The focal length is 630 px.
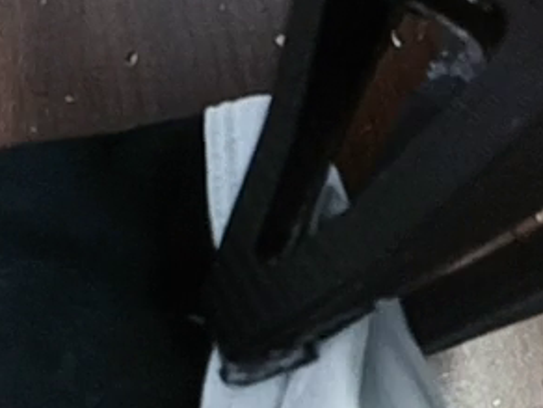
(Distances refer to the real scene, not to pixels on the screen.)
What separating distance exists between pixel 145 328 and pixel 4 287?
26 mm

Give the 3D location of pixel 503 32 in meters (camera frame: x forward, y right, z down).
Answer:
(0.063, 0.025, -0.019)

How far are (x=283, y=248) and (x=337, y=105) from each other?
0.023 metres

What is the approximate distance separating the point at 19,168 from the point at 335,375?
0.069 metres

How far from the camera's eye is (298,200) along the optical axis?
3.72 inches

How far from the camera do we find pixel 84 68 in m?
0.127

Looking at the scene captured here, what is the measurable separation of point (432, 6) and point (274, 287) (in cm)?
4.4

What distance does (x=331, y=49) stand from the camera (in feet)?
0.287

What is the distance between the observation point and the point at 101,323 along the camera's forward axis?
10.3 cm

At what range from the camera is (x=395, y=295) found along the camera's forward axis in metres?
0.080

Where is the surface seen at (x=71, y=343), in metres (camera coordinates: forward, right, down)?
(0.100, -0.034, 0.023)

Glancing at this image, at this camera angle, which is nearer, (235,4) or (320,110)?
(320,110)

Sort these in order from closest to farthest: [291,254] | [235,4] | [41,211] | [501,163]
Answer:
[501,163] → [291,254] → [41,211] → [235,4]

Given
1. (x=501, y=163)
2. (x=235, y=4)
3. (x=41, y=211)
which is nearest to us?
(x=501, y=163)

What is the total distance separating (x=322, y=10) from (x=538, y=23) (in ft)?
0.113

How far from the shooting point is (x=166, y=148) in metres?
0.119

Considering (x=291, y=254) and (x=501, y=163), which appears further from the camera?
(x=291, y=254)

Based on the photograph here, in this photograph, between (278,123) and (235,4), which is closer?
(278,123)

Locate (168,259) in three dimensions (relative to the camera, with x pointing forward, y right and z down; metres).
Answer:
(0.111, -0.018, 0.010)

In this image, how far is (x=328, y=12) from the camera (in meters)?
0.084

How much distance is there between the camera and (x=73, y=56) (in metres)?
0.128

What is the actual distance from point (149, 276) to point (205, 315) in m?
0.012

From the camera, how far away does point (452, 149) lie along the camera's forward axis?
2.59 inches
